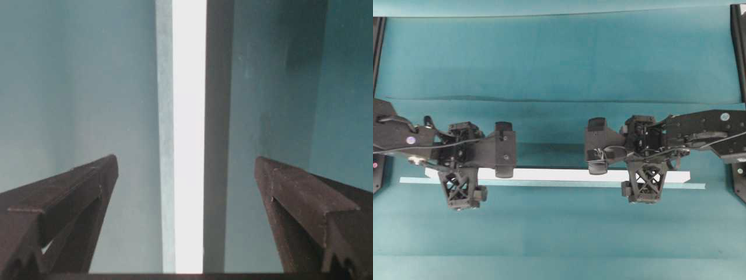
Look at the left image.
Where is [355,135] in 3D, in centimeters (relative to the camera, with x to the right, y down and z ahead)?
(10.1, -0.6, 22.4)

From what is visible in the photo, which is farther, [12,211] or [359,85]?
[359,85]

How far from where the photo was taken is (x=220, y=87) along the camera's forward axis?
219 millimetres

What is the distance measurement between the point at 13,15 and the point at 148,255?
173 mm

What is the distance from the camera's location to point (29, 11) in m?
0.210

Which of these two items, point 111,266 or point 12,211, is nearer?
point 12,211

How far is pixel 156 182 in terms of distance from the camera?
0.243 metres

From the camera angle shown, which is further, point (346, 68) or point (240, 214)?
point (240, 214)

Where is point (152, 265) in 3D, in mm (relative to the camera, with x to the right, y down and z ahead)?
(-23, 84, 266)

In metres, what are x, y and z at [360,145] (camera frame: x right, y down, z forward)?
(0.105, 0.000, 0.225)

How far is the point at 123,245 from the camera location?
0.854 feet

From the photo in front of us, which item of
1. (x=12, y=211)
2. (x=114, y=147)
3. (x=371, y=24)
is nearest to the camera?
(x=12, y=211)

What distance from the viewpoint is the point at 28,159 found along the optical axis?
241 millimetres

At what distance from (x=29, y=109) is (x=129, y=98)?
0.204 ft

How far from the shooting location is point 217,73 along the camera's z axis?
0.710ft

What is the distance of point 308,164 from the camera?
232 mm

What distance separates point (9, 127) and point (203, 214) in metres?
0.133

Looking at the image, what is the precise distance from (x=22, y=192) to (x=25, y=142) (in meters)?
0.151

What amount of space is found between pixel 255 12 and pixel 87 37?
3.70 inches

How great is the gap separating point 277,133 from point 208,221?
7.4cm

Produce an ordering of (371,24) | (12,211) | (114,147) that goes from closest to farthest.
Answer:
(12,211) < (371,24) < (114,147)

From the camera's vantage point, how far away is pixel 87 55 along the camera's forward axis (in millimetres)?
217

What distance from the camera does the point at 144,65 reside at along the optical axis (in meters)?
0.218
